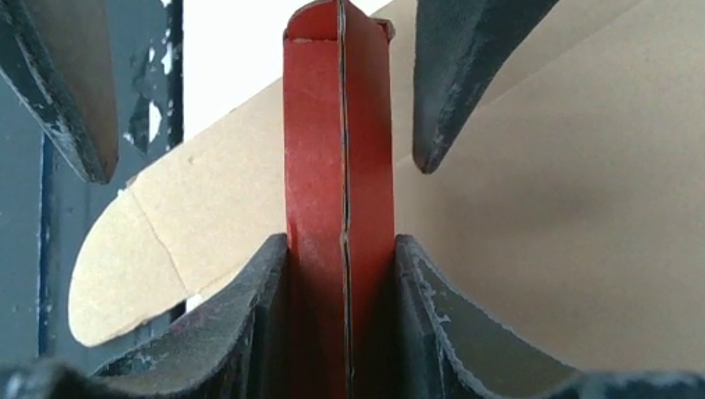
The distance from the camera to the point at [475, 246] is 23.7 centimeters.
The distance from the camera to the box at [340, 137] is 12.9 centimeters.
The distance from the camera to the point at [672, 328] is 21.9 centimeters.
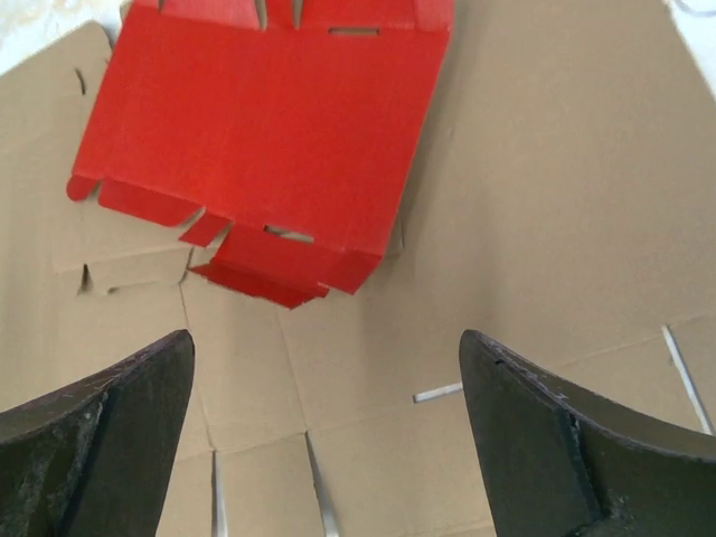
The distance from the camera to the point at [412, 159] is 26.4 centimeters.
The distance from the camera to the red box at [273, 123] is 28.9 centimeters.
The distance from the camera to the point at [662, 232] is 22.7 centimeters.
